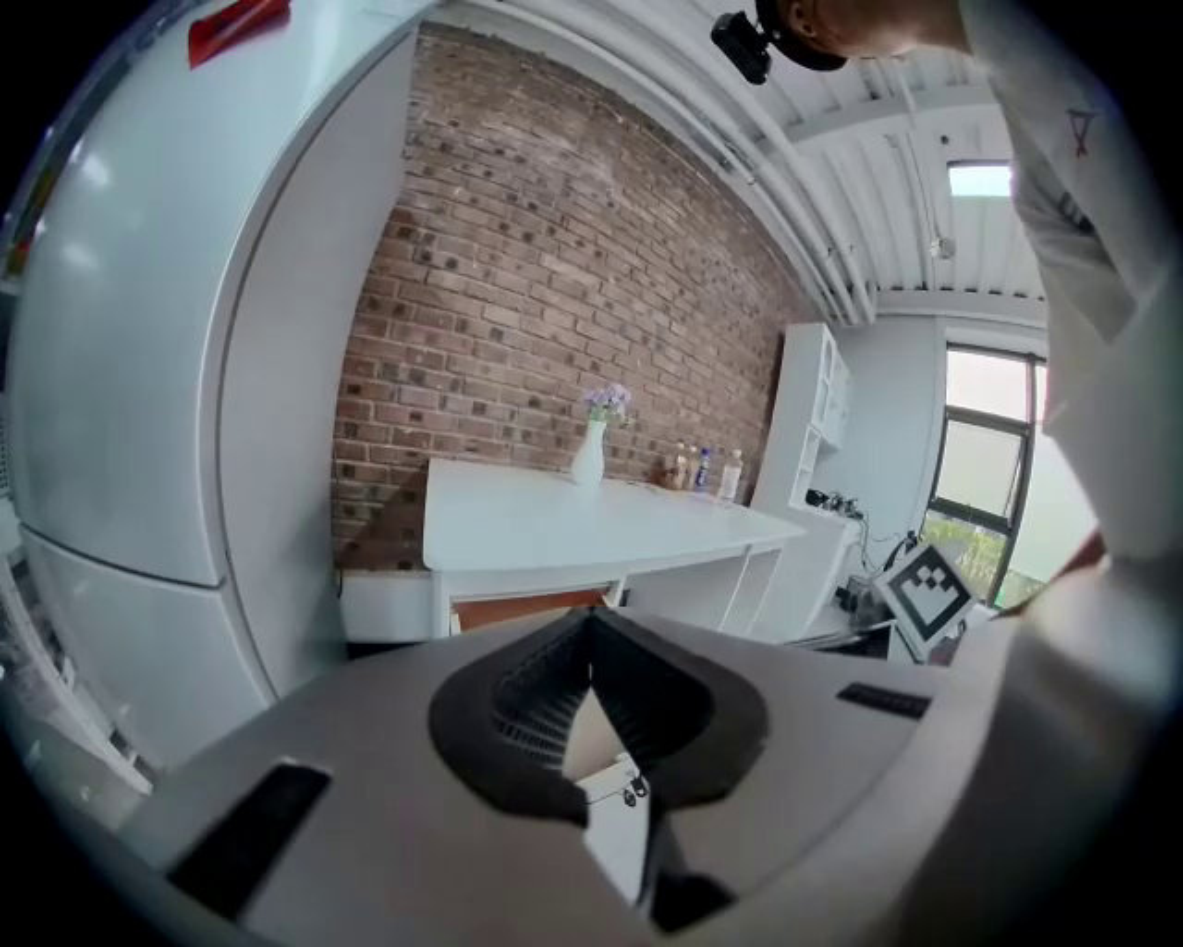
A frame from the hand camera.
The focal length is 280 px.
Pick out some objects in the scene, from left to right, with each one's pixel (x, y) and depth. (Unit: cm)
- white vase: [586, 468]; 85.7 cm
- purple flower bouquet: [609, 404]; 81.6 cm
- small bottle: [677, 481]; 117.9 cm
- small bottle: [727, 489]; 100.9 cm
- white shelf cabinet: [814, 391]; 140.0 cm

